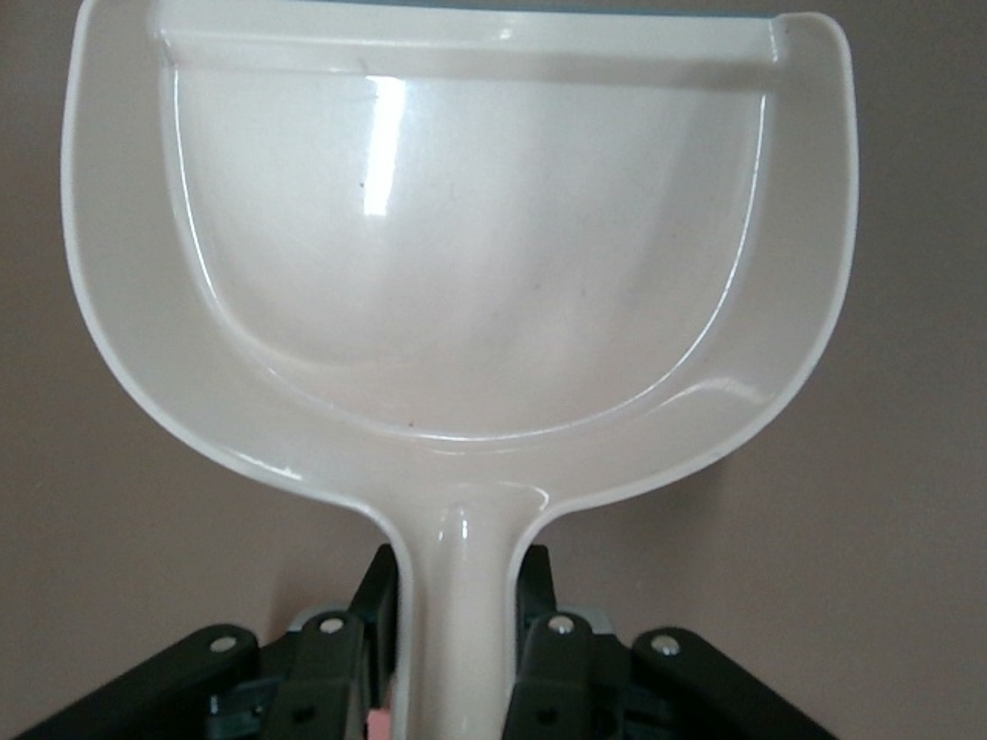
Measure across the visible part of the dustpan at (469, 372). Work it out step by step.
Actual size ~ 18.5 cm
Edge pixels: (109, 363), (803, 381)
Size in pixels = sqrt((803 - 109)**2 + (381 - 363)**2) = 694 px
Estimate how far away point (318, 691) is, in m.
0.091
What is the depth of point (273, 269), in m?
0.210
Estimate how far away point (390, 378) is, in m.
0.209
